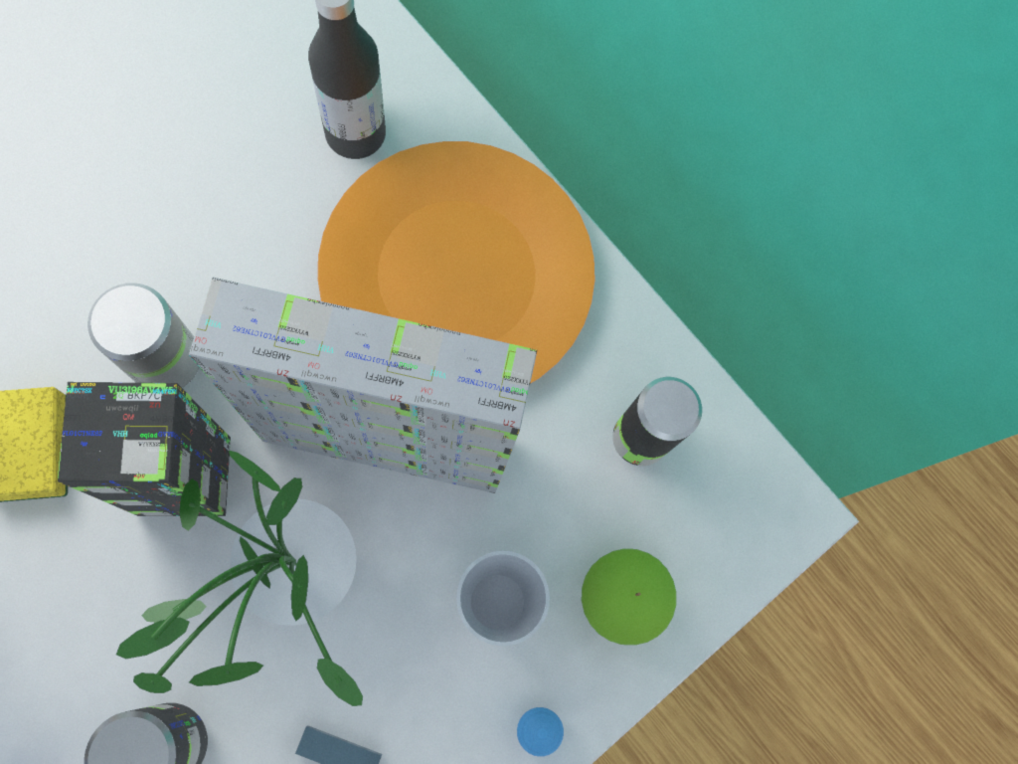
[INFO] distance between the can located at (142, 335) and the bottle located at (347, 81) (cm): 27
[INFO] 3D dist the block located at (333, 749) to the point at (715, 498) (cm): 40
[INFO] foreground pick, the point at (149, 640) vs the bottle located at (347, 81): point at (149, 640)
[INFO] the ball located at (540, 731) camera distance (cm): 88
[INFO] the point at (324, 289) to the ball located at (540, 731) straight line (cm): 43
